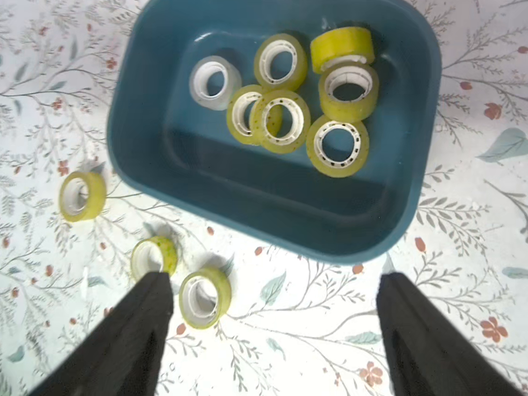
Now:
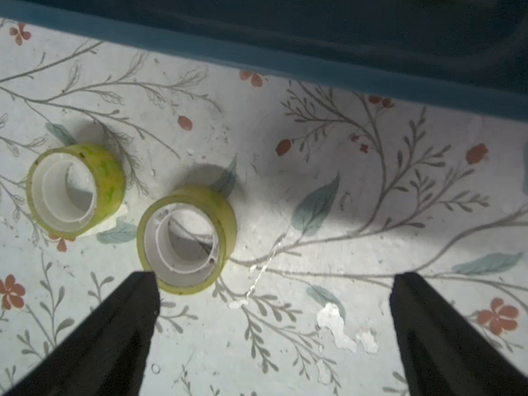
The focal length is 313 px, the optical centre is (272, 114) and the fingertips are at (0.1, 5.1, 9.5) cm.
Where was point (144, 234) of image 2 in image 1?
[183, 291]
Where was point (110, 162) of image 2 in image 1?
[171, 248]
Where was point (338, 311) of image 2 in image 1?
[282, 356]
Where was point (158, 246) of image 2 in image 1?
[189, 299]
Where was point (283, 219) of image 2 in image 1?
[256, 293]
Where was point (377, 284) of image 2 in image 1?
[304, 342]
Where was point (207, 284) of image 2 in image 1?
[211, 325]
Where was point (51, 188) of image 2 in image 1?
[141, 260]
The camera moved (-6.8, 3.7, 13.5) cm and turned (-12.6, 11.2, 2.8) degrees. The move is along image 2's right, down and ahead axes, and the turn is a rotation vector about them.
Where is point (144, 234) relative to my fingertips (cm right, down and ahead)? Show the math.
Match in image 1: (183, 291)
Lens distortion: small, but non-square pixels can throw off triangulation
Depth by eye: about 14.1 cm
Right of the camera: about -5.8 cm
Down from the camera: about 5.0 cm
From the fingertips = (right, down, depth) - fingertips = (-5.8, 5.0, 14.1) - (0.1, 5.1, 9.5) = (-5.9, -0.1, 4.6) cm
Would closing now pinch that exact spot? no
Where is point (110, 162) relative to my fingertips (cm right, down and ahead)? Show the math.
Match in image 1: (171, 248)
Lens distortion: small, but non-square pixels can throw off triangulation
Depth by eye: about 15.5 cm
Right of the camera: about -8.1 cm
Down from the camera: about 2.2 cm
From the fingertips = (right, down, depth) - fingertips = (-8.1, 2.2, 15.5) - (0.1, 5.1, 9.5) = (-8.2, -2.9, 6.0) cm
Would closing now pinch that exact spot? no
